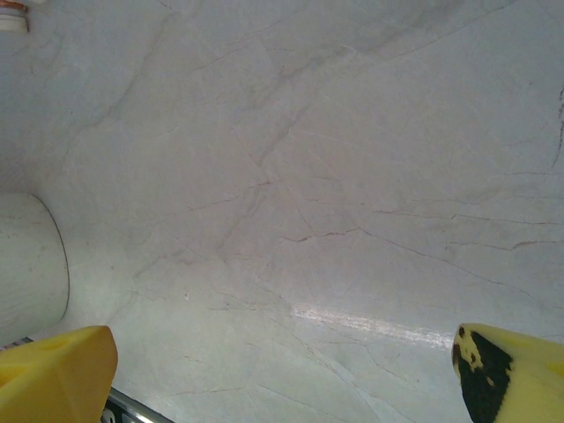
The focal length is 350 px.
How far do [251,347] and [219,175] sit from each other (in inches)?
6.24

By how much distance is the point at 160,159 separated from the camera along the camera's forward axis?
0.351 metres

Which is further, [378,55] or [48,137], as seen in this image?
[48,137]

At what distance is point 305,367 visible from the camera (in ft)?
0.932

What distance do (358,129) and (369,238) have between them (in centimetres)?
7.4

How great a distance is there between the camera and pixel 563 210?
177mm

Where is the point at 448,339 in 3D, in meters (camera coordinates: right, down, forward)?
(0.108, 0.080, 0.217)

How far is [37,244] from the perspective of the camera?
0.479m

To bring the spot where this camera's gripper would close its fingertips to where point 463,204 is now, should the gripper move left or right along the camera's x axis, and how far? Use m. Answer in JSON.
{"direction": "right", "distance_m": 0.108}

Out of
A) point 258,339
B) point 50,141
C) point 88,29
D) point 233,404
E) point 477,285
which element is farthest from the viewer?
point 50,141

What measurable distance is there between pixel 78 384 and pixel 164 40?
1.068ft

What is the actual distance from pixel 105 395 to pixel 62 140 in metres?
0.470

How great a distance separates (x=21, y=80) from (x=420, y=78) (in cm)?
56.6

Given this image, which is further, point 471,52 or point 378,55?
point 378,55

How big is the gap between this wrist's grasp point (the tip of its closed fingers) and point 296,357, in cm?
21.3

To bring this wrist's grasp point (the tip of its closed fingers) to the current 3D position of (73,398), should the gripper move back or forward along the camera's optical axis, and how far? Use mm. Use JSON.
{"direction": "back", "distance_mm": 17}

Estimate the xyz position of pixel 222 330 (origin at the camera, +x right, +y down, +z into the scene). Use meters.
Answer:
(-0.053, 0.113, 0.334)

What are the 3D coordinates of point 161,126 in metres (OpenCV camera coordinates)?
(-0.116, -0.086, 0.344)

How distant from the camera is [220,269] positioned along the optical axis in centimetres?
32.4

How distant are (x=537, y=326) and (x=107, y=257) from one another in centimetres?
43.6

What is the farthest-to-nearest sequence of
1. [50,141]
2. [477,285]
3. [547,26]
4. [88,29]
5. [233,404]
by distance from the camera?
1. [50,141]
2. [88,29]
3. [233,404]
4. [477,285]
5. [547,26]

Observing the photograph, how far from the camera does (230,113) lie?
0.293m

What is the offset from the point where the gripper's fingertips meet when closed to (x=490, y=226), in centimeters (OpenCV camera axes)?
(12.0, -2.7, 10.4)

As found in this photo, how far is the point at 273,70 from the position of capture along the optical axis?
26.3 centimetres

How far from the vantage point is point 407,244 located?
0.224m

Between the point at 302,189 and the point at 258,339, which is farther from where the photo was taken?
the point at 258,339

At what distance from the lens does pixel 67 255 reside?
498mm
